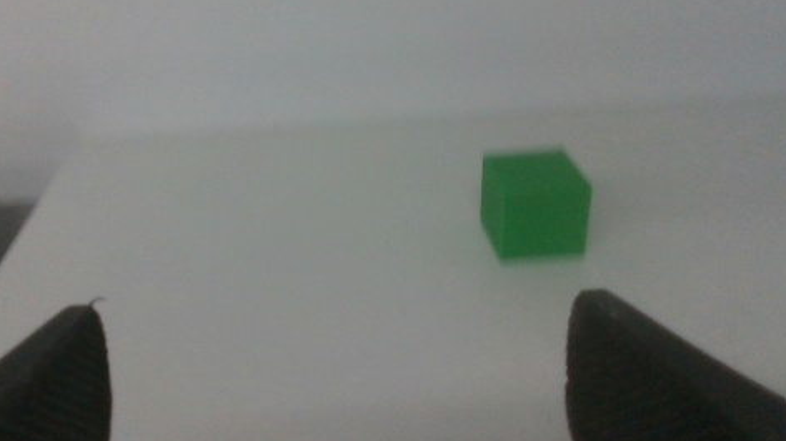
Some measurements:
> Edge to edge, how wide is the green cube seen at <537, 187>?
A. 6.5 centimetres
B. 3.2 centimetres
A
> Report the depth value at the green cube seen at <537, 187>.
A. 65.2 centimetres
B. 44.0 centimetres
B
